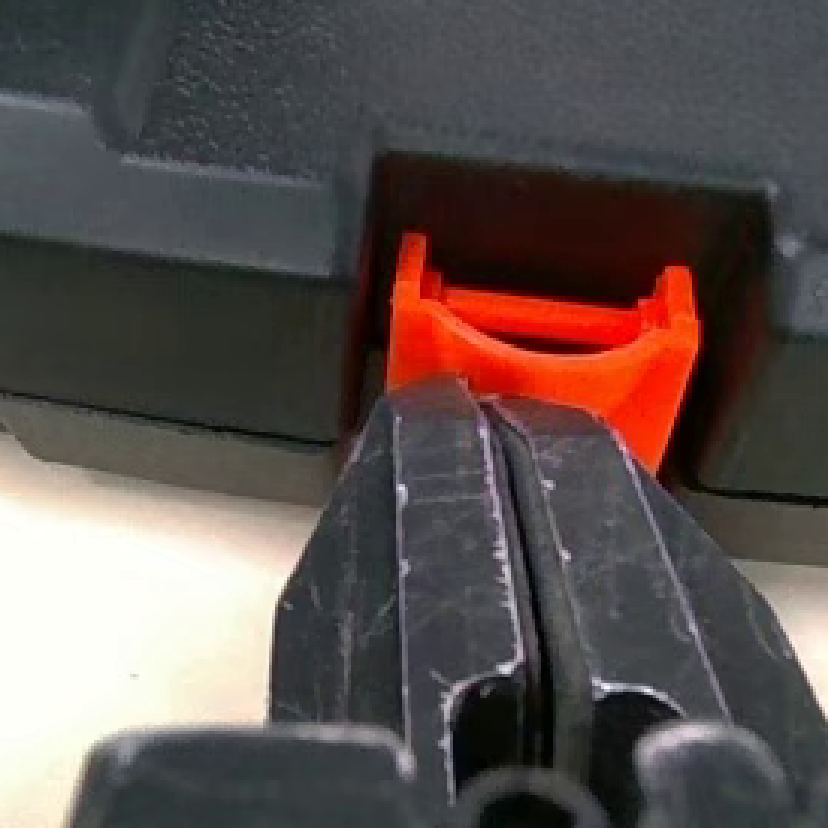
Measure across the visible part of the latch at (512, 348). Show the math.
True size ≈ 2.5 cm
Edge pixels: (388, 333), (694, 372)
Size in the image = √((694 − 388)² + (372 − 333)²) = 308 px
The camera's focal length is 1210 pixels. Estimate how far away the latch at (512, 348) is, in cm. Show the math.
Distance from the camera = focal length × true size ÷ size in the image = 1210 × 2.5 ÷ 308 = 9.8 cm
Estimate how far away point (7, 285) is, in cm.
10.6
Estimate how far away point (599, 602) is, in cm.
6.5
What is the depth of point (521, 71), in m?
0.11
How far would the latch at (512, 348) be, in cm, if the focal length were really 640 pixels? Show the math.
Distance from the camera = focal length × true size ÷ size in the image = 640 × 2.5 ÷ 308 = 5.2 cm
